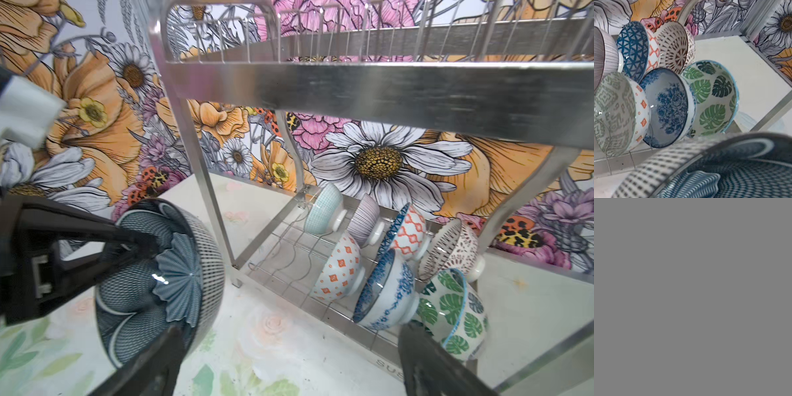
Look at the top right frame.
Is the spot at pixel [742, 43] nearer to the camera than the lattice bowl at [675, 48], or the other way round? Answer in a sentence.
The lattice bowl at [675, 48] is closer.
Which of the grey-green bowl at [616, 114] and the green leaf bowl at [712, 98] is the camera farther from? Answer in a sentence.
The green leaf bowl sits farther back.
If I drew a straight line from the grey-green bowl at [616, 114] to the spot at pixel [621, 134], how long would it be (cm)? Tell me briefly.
About 3.7 centimetres, straight-line.
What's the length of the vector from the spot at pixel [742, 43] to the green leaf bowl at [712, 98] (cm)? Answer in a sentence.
They're about 36.7 centimetres apart.
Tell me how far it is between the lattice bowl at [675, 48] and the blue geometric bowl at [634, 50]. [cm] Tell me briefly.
Close to 8.2 centimetres.
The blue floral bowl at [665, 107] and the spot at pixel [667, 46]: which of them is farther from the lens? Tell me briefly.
Probably the spot at pixel [667, 46].
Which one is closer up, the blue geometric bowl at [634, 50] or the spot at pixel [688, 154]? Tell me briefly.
Looks like the spot at pixel [688, 154].
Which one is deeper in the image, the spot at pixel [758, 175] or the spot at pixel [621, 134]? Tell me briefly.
the spot at pixel [621, 134]
